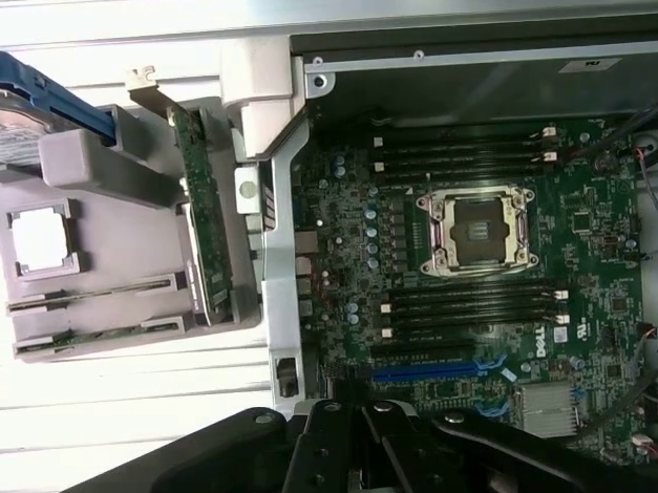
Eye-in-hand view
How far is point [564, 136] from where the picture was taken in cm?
about 35.8 cm
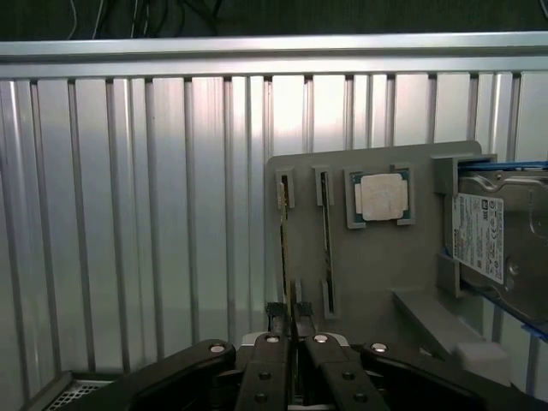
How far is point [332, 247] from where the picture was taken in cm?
about 33.4 cm
